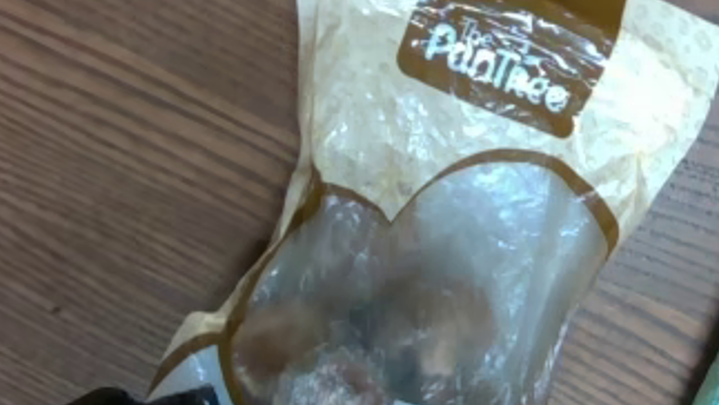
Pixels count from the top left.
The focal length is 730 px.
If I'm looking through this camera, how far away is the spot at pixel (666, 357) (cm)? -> 26.4 cm
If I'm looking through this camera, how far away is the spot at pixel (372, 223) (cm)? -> 24.1 cm
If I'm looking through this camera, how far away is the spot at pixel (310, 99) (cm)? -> 24.5 cm
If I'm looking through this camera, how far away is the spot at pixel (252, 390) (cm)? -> 24.2 cm
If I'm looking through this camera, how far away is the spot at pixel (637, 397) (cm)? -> 26.6 cm
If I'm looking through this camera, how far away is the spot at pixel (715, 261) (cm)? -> 26.0 cm
